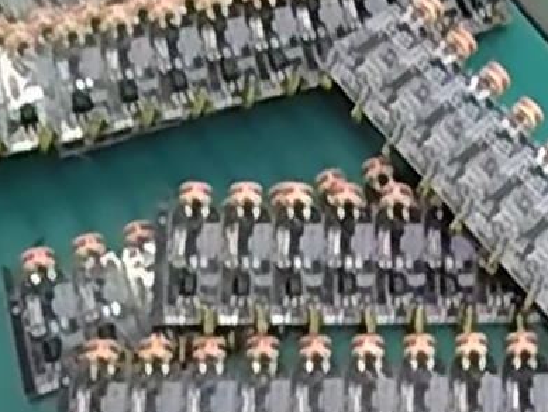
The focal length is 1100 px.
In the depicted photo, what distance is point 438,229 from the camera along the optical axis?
343mm

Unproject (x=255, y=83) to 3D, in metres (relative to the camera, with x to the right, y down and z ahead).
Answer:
(-0.006, -0.039, 0.351)

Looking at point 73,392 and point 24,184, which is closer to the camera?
point 73,392

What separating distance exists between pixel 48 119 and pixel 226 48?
0.194ft

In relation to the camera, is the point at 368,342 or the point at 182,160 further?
the point at 182,160

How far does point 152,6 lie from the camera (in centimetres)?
37.0

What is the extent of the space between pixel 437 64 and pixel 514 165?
1.61 inches

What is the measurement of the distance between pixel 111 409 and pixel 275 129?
0.106m

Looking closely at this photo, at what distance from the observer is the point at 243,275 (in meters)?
0.339

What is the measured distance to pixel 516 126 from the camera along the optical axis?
1.116 ft

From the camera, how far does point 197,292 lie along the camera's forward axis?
1.115ft

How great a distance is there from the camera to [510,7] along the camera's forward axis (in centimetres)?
37.9

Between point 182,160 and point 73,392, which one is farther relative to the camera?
point 182,160

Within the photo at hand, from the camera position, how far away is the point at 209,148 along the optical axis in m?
0.373

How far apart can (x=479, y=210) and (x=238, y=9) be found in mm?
105

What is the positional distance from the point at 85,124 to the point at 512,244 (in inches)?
5.42

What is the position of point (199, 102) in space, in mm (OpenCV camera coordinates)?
(-23, -32, 349)

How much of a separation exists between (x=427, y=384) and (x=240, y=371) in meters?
0.056

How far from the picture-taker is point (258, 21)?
362 millimetres

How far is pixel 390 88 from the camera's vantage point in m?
0.341

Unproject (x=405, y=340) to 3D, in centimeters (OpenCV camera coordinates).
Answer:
(4.0, 4.1, 33.3)
